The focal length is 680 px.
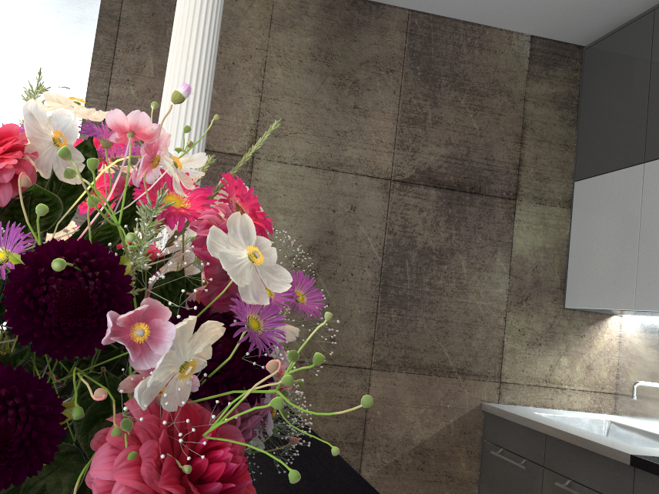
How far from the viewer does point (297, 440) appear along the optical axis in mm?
630

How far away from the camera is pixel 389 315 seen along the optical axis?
143 inches

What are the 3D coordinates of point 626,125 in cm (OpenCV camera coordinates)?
(152, -62, 352)

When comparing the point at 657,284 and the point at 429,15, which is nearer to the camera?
the point at 657,284

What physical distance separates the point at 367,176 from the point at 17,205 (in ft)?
10.6

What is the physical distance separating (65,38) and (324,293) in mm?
2819

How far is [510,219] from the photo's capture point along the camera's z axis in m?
3.82

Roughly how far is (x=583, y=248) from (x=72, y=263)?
3.68 m

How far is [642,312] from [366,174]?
1.51m

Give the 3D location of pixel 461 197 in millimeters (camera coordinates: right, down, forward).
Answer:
(724, -273, 3761)

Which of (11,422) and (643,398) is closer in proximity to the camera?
(11,422)

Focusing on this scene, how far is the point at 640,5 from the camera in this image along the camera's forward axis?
3.45 metres

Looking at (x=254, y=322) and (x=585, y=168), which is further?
(x=585, y=168)

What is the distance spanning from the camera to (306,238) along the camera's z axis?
11.6 ft

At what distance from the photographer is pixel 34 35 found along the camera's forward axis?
4.79 m

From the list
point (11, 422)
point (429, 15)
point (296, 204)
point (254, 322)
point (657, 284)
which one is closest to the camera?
point (11, 422)

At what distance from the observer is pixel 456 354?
12.1 feet

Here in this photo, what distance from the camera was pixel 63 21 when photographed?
4488 mm

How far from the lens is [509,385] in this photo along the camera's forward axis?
3752mm

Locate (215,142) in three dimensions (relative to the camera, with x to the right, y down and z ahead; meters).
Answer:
(-0.58, -0.53, 3.47)

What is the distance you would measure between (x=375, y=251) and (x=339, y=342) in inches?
20.4

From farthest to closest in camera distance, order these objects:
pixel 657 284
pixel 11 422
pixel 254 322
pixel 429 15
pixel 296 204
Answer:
1. pixel 429 15
2. pixel 296 204
3. pixel 657 284
4. pixel 254 322
5. pixel 11 422

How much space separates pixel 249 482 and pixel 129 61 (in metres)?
3.28
